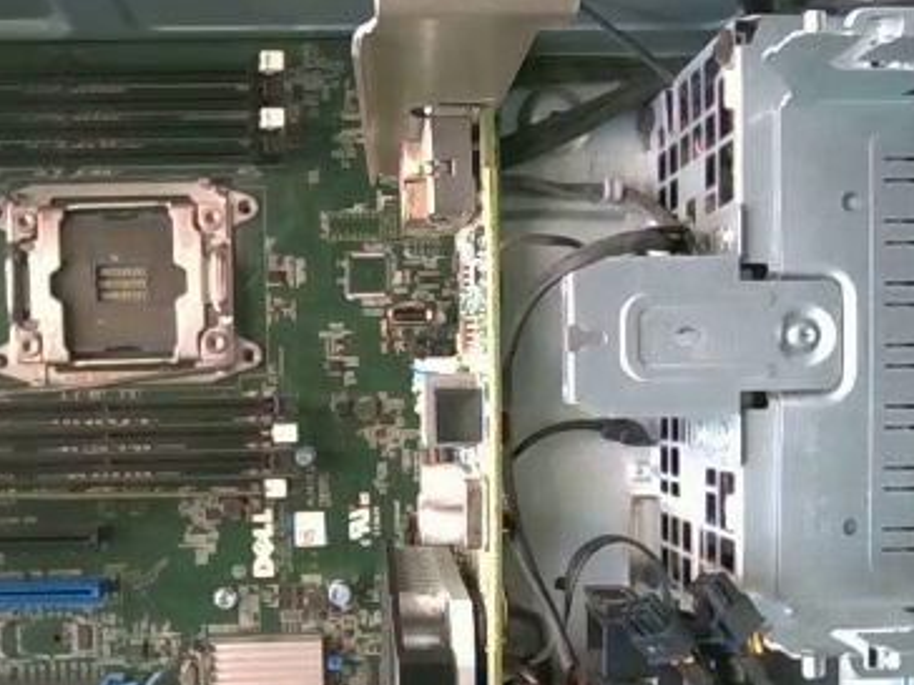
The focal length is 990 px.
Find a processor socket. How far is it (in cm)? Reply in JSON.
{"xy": [124, 287], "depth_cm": 37.1}
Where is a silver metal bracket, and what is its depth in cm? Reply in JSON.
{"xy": [669, 332], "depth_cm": 30.0}
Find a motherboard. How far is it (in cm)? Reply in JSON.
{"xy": [101, 380], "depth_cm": 37.2}
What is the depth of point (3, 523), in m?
0.375
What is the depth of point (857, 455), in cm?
30.4
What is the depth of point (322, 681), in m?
0.377
